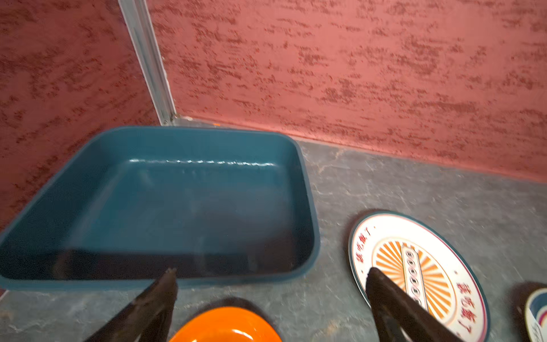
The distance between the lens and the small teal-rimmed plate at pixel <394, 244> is 31.4 cm.
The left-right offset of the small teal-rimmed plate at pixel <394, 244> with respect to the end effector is 20.2 cm to the right.
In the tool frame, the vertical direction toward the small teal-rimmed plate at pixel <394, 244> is down.
